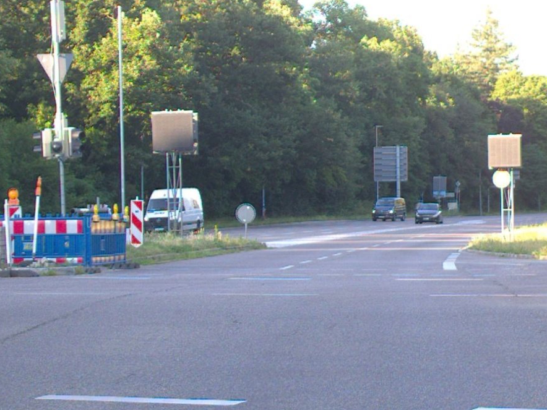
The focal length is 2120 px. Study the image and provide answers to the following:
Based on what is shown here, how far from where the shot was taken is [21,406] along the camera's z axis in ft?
46.3

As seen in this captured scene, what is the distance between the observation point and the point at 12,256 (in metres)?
38.3

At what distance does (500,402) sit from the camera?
45.1 feet

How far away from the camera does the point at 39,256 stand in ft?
132

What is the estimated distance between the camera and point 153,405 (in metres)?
14.0
